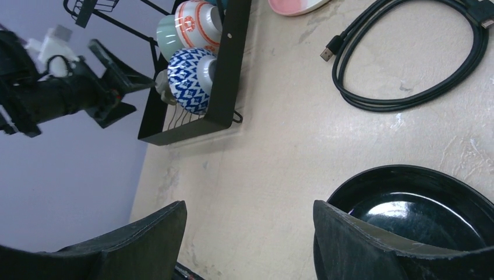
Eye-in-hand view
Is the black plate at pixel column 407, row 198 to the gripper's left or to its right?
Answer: right
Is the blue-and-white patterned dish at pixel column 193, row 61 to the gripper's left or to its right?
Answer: left
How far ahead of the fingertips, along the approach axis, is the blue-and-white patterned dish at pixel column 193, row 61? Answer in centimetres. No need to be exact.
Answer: 29 cm
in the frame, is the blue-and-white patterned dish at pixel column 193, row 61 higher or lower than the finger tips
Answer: higher
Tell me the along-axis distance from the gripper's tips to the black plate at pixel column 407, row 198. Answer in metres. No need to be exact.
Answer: 0.04 m
